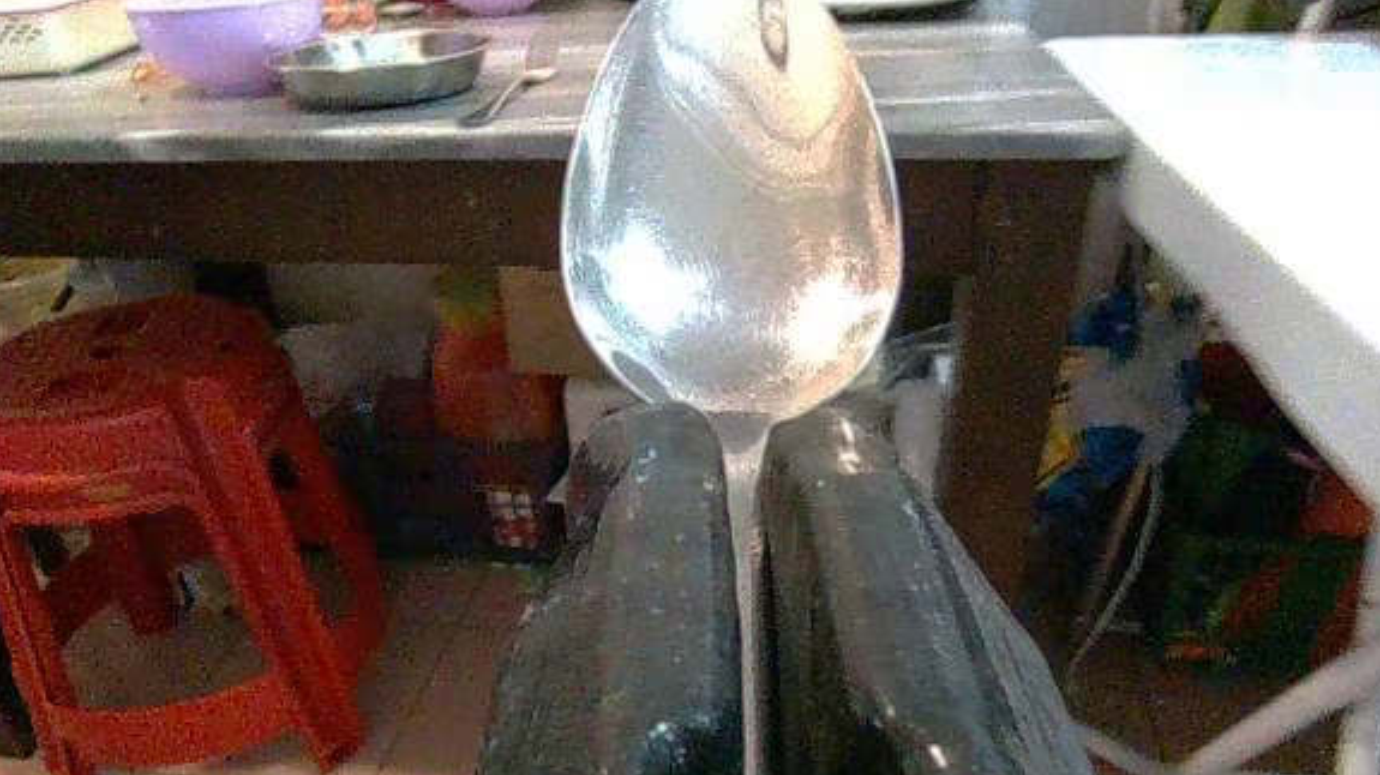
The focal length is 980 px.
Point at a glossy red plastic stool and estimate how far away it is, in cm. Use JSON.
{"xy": [123, 505], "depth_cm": 87.3}
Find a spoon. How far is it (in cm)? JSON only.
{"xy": [730, 183], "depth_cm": 11.8}
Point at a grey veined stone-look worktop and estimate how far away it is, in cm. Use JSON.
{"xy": [927, 92], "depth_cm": 59.6}
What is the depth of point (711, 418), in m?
0.111
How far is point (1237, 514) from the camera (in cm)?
98.2
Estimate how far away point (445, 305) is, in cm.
123.4
